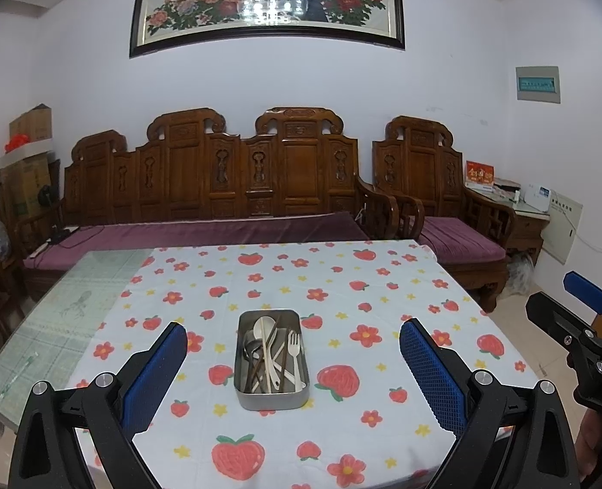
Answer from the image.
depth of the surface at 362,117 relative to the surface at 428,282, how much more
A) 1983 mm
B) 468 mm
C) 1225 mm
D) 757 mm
D) 757 mm
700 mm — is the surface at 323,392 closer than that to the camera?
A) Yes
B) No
A) Yes
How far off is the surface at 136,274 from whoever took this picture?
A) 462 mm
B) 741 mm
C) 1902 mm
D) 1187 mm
B) 741 mm
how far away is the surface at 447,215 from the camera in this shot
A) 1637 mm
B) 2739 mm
A) 1637 mm
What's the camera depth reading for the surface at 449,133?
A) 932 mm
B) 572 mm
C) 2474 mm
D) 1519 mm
D) 1519 mm
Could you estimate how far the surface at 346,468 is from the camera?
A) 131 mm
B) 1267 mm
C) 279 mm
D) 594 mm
C) 279 mm
